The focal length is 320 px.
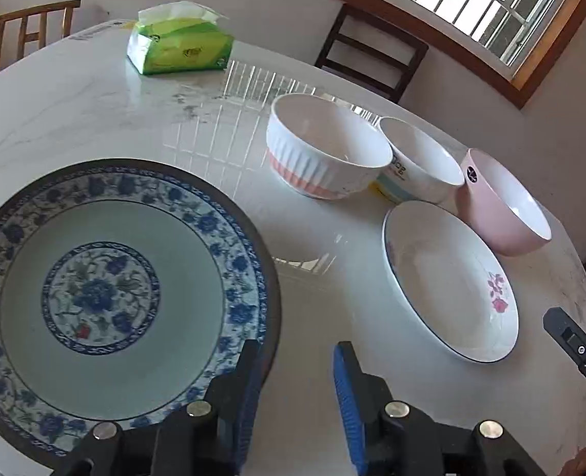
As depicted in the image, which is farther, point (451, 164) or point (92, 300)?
point (451, 164)

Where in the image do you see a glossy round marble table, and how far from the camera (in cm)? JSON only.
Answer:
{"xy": [97, 116], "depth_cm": 26.1}

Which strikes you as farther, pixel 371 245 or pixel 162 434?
pixel 371 245

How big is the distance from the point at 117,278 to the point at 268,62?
1.559ft

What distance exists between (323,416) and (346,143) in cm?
24.8

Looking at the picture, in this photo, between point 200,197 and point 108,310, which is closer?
point 108,310

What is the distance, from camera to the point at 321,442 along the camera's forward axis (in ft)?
0.488

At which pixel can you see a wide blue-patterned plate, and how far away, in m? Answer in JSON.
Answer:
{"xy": [112, 294], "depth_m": 0.151}

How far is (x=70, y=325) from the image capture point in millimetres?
130

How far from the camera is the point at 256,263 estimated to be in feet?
0.602

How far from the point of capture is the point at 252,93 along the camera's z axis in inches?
15.21

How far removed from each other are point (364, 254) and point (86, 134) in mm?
279

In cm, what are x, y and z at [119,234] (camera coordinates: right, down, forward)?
(-10.8, -0.4, 17.6)

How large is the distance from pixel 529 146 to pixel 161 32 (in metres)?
1.465

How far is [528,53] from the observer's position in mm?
863

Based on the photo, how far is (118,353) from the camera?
13.4 centimetres

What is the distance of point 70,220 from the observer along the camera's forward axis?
0.541 ft

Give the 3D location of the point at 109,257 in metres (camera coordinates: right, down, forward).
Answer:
(-0.109, 0.009, 0.164)

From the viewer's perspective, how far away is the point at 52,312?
0.130 metres
